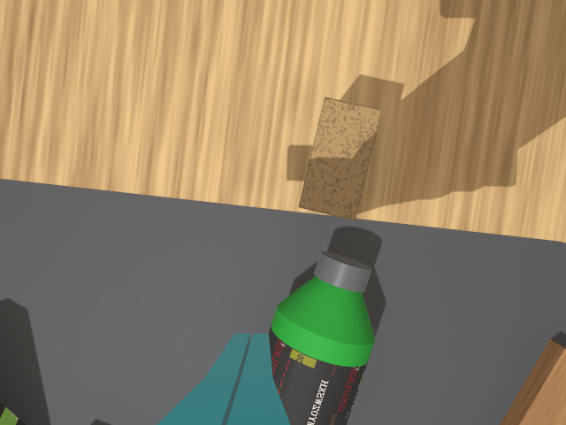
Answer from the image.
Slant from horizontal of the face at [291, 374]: 23 deg
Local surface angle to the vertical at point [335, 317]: 56 deg
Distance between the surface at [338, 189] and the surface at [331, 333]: 7.5 centimetres
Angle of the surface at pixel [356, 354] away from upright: 51 deg
